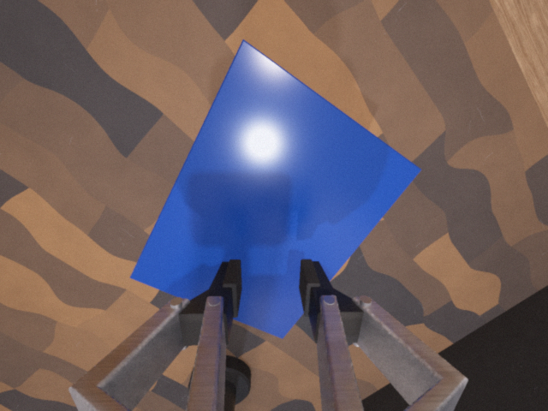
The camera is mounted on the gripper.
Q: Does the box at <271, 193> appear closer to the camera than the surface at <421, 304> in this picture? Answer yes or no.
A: yes
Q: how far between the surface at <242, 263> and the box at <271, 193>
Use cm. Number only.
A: 5.5
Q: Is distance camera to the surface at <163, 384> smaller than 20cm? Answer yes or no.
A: no
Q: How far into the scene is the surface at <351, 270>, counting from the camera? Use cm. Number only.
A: 27.7
